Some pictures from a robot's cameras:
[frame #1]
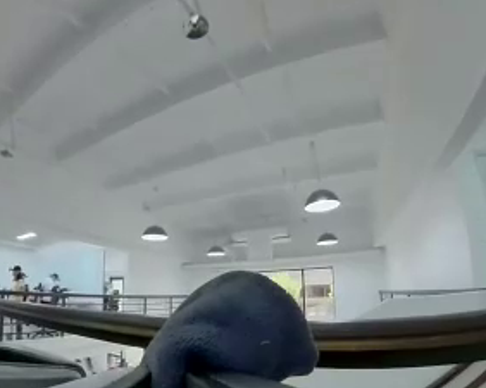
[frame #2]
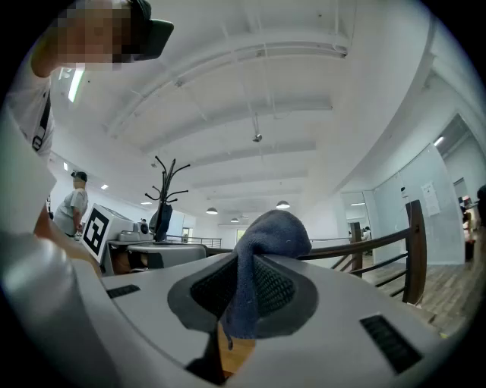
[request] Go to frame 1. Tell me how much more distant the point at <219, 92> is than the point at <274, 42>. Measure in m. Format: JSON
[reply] {"value_m": 0.64}
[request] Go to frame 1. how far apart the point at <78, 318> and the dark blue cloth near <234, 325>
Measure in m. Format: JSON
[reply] {"value_m": 0.76}
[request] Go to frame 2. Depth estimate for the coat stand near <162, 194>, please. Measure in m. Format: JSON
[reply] {"value_m": 0.92}
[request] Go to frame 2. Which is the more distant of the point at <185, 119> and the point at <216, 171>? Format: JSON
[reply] {"value": "point at <216, 171>"}
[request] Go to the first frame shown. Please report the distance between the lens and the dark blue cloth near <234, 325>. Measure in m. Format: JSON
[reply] {"value_m": 0.10}
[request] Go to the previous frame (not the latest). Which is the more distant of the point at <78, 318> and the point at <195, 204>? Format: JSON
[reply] {"value": "point at <195, 204>"}
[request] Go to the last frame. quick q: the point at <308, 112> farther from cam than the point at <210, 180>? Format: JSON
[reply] {"value": false}
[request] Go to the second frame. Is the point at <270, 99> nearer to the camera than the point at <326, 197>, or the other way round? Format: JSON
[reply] {"value": "point at <270, 99>"}
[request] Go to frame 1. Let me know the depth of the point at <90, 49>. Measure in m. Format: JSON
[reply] {"value_m": 2.95}
